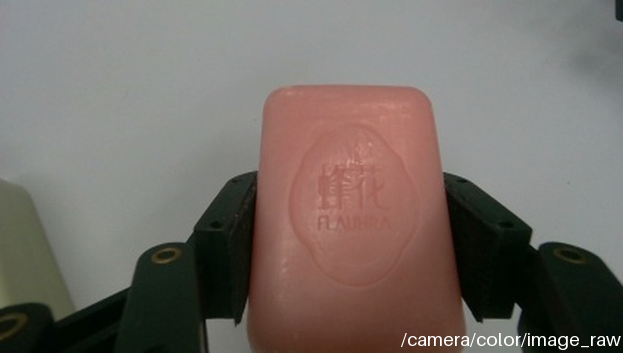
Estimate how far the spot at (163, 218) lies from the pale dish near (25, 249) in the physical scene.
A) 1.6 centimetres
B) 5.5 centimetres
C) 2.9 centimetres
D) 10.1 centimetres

B

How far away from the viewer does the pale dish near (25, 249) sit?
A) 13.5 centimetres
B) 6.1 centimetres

A

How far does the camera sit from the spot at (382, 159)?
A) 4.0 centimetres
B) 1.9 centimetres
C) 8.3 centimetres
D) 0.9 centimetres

C

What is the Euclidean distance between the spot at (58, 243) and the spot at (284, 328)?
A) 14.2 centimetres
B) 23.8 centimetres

A

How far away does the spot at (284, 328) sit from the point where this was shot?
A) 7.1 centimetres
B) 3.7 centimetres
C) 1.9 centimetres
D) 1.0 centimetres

A

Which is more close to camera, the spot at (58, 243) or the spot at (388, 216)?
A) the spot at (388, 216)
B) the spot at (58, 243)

A

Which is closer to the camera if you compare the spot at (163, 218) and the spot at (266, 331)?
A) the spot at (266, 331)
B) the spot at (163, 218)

A

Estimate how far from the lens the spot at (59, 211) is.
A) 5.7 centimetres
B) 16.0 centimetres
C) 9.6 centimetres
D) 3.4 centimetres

B

